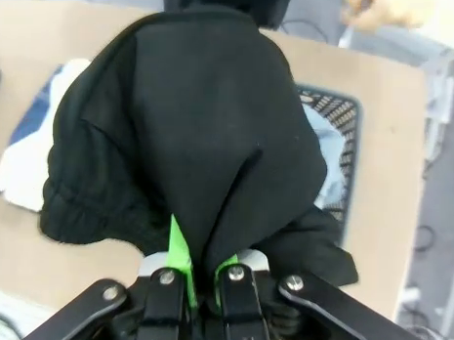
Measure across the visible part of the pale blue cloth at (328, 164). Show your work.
Actual size ≈ 12.4 cm
Opposite edges: (323, 117), (333, 202)
Size in pixels = √((333 − 323)² + (202 − 117)²) = 86 px
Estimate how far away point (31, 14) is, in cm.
65.0
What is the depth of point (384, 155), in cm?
61.5
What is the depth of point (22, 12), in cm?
65.1
